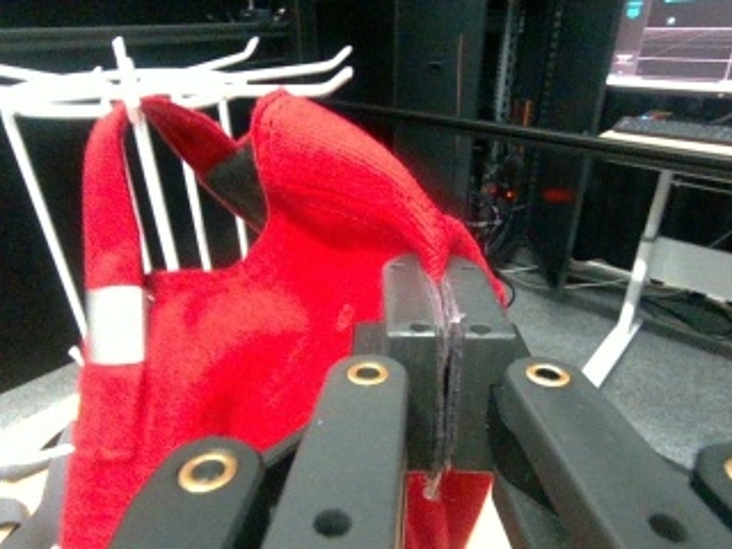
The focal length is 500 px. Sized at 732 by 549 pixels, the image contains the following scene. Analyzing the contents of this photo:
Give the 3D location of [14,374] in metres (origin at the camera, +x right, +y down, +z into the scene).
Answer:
(-0.775, 0.220, 1.111)

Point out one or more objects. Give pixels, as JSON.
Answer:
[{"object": "cap", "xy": [241, 332]}]

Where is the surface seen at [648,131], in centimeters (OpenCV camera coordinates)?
(72.2, -36.6, 124.5)

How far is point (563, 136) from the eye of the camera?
1069 mm

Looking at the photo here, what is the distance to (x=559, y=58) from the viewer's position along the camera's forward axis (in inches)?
68.75

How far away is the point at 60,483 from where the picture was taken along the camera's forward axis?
17.97 inches

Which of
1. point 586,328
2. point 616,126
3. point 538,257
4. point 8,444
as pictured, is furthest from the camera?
point 538,257

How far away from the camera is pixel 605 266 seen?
2107 mm

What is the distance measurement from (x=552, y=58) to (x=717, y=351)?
1.196m

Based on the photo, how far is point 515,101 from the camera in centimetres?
201.7

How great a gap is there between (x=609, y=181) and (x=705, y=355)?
2.450 feet

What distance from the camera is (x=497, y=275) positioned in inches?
84.21

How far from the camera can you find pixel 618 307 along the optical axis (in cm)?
191.4

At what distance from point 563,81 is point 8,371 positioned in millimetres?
1820

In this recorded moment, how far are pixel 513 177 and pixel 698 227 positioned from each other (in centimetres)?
70.4

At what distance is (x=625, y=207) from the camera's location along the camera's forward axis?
6.477 feet

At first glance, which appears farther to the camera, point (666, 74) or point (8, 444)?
point (666, 74)

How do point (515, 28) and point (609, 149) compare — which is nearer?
point (609, 149)
